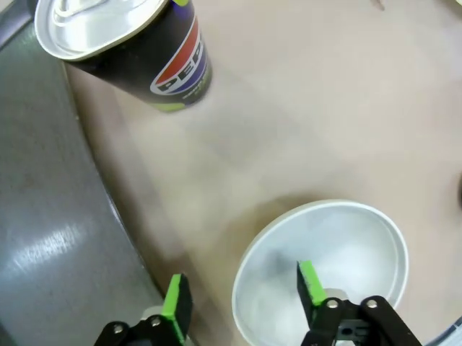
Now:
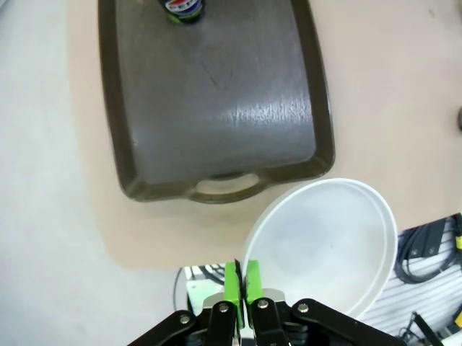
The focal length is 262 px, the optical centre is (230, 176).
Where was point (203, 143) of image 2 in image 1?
out of view
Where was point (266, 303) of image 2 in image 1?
on the gripper
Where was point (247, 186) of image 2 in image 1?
out of view
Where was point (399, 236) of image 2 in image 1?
hidden
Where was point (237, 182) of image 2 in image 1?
out of view
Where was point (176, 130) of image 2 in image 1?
[41, 335]
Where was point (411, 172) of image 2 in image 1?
hidden
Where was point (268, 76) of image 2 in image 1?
[88, 273]
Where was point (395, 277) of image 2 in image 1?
out of view
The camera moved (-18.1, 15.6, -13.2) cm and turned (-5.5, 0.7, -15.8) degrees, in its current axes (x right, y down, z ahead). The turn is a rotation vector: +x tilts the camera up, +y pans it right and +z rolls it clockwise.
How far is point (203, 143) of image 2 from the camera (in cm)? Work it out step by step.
Same point in image 1: out of view, so can't triangulate
Estimated depth ≈ 34.1 cm
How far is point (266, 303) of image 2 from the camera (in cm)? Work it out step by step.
Same point in image 1: it moves with the camera, so can't triangulate
Estimated depth ≈ 9.5 cm
